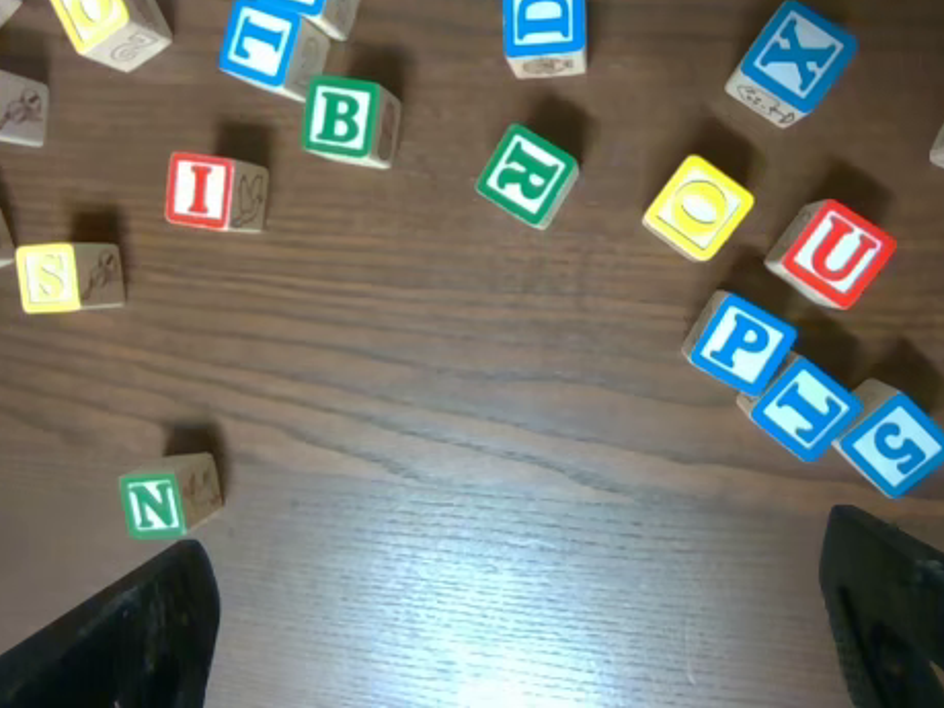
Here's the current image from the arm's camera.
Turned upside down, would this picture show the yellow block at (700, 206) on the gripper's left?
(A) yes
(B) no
(A) yes
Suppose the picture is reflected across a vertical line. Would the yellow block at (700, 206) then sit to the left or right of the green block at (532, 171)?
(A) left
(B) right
(A) left
